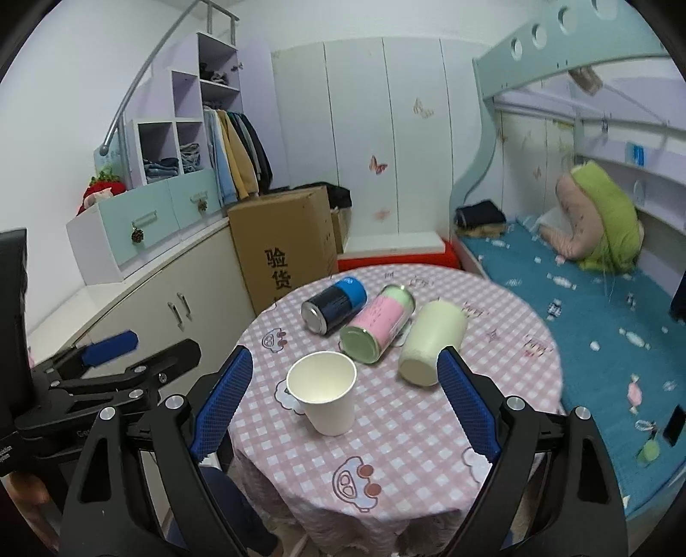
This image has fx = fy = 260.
[INFO] the point at column 277, row 187 to the point at column 211, row 121 straight line (centimetres): 68.3
[INFO] closer one (the point at column 277, row 187, the point at column 180, row 381): point at column 180, row 381
[INFO] closer one (the point at column 333, row 389, the point at column 211, row 121): point at column 333, row 389
[INFO] depth reading for the point at column 543, row 301 (centimetres): 83.3
[INFO] straight-line distance the point at column 199, row 79 to the point at column 453, row 266 (centimetres): 183.4
[INFO] range to the point at column 453, row 266 (centimetres): 151.4
